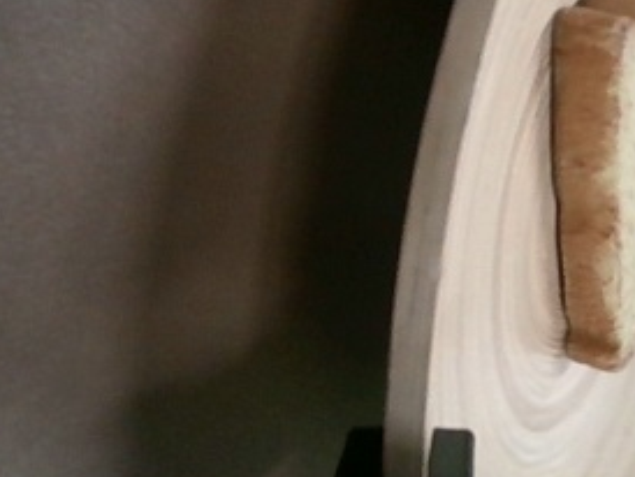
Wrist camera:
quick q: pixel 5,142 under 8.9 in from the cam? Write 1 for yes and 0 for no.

1

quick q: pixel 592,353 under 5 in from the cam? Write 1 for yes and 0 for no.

0

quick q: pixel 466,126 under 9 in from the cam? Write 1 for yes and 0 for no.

1

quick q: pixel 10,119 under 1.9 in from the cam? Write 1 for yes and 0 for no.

0

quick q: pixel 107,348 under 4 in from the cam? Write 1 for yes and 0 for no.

0

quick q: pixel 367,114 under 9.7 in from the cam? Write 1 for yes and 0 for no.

1

